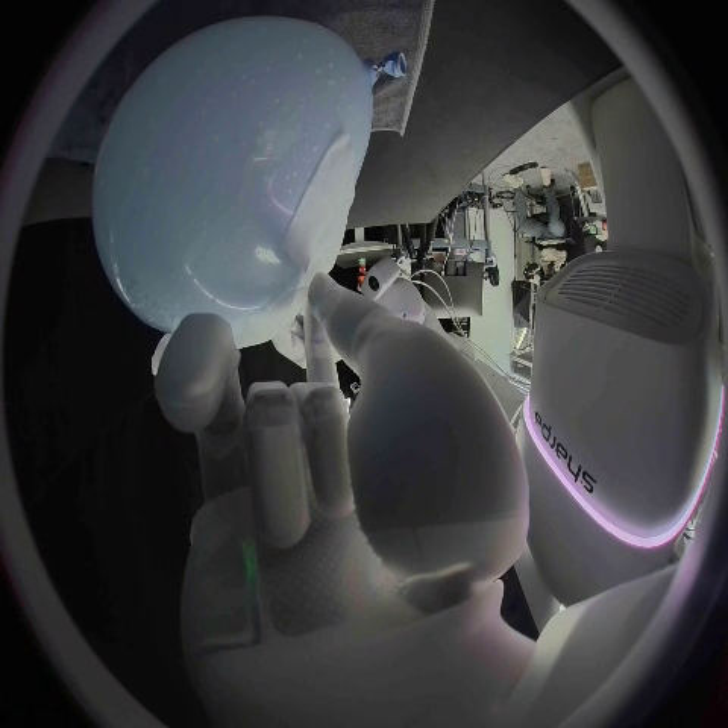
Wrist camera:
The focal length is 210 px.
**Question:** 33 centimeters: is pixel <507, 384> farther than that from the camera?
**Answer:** Yep

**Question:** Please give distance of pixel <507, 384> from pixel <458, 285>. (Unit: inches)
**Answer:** roughly 41.2 inches

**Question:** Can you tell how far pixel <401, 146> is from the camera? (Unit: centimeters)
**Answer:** Depth: 22.7 centimeters.

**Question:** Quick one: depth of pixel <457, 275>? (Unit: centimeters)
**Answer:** Depth: 130.2 centimeters.

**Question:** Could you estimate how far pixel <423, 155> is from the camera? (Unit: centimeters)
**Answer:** About 24.3 centimeters.

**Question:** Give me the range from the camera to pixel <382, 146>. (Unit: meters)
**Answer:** The depth is 0.228 meters.

